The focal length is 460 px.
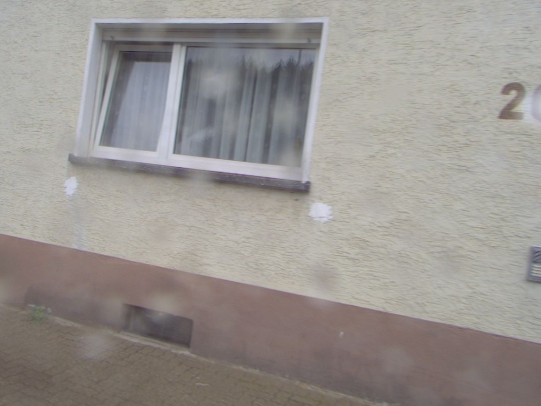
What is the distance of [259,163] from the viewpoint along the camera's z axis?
4620 mm

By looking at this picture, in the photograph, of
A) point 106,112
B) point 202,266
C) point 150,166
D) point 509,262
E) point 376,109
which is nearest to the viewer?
point 509,262

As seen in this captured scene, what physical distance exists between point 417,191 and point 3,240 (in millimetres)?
4272

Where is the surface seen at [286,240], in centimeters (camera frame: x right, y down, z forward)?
(14, 31, 402)

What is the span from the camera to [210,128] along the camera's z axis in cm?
480

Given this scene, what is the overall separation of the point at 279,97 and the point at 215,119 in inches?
27.9

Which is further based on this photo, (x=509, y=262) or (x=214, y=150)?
(x=214, y=150)

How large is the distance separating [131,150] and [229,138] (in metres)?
1.16

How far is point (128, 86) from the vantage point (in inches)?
203

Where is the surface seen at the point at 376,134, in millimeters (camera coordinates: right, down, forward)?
(868, -543, 3849)

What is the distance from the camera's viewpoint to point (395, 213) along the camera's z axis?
12.5 ft

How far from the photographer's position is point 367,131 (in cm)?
387

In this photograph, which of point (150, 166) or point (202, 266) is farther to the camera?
point (150, 166)

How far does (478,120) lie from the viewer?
364cm

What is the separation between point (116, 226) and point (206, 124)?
1.39 m

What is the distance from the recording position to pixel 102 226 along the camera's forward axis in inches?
178

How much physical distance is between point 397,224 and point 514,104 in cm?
122

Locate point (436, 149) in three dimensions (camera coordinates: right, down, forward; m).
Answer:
(1.30, -0.41, 3.72)

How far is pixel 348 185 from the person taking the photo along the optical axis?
3894mm

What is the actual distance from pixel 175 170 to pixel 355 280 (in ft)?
6.29

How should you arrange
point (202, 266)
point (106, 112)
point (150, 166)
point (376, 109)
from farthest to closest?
point (106, 112) > point (150, 166) > point (202, 266) > point (376, 109)

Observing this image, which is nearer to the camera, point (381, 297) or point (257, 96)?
point (381, 297)

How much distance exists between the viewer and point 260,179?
4.10m
